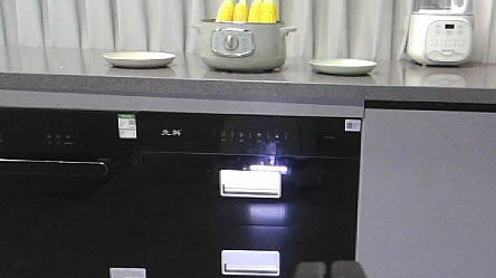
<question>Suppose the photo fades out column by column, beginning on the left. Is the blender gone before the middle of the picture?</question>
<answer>No</answer>
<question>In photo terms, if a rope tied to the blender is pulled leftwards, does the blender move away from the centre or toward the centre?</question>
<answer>Toward the centre</answer>
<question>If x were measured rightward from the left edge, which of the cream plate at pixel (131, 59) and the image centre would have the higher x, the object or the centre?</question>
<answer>The centre</answer>
